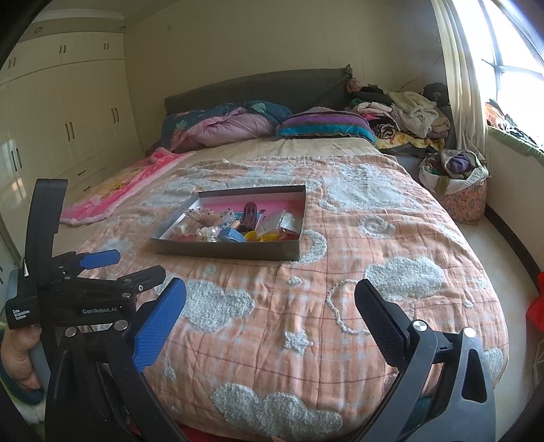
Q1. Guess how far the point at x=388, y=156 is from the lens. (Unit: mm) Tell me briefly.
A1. From the viewpoint of this photo, the point at x=388, y=156 is 725 mm away.

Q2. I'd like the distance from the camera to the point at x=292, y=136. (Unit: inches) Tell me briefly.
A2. The point at x=292, y=136 is at a depth of 51.2 in.

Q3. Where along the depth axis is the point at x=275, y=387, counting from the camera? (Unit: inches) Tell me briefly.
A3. The distance between the lens and the point at x=275, y=387 is 7.0 in.

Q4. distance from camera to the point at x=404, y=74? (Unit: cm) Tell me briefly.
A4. From the lens, the point at x=404, y=74 is about 148.7 cm away.

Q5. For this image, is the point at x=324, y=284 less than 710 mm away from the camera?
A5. yep

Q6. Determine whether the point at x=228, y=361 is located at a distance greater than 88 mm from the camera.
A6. yep

